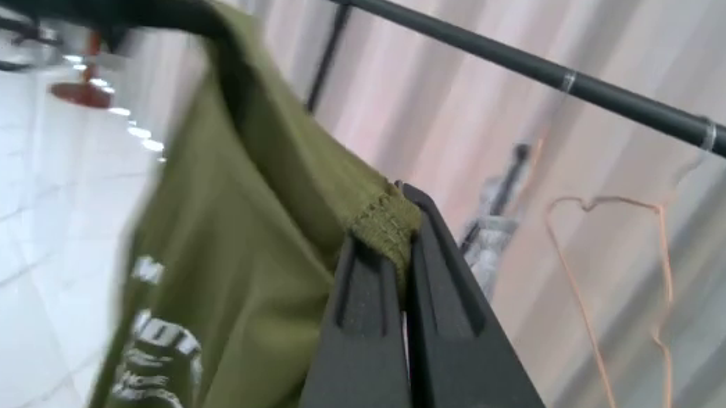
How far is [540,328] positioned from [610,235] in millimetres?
311

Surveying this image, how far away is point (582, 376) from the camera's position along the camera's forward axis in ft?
3.742

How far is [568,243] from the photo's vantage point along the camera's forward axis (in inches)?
46.07

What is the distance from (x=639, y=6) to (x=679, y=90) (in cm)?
22.5

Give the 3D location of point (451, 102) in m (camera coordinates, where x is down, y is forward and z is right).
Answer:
(-0.315, 1.413, 0.273)

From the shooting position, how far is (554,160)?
1.198m

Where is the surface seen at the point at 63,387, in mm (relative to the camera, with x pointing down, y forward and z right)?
(470, 1116, -767)

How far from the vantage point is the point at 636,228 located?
1069 mm

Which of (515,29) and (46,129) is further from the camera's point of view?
(46,129)

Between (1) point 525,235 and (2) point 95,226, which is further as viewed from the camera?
(2) point 95,226

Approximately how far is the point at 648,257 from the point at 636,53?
0.477 metres

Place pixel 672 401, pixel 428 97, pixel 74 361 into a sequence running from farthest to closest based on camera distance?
pixel 428 97, pixel 74 361, pixel 672 401

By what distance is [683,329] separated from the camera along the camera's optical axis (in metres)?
0.981

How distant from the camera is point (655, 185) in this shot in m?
1.037

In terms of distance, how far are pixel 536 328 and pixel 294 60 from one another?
133.1cm

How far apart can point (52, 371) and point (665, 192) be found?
5.156 feet

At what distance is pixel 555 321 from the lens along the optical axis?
1197 millimetres

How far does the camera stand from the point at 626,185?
107.5 centimetres

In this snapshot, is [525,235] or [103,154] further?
[103,154]

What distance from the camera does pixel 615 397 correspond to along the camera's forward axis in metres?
1.039

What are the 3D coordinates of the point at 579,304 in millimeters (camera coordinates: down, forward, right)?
(253, 1132, 540)

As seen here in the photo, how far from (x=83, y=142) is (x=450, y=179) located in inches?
76.51

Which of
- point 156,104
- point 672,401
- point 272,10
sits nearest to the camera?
point 672,401
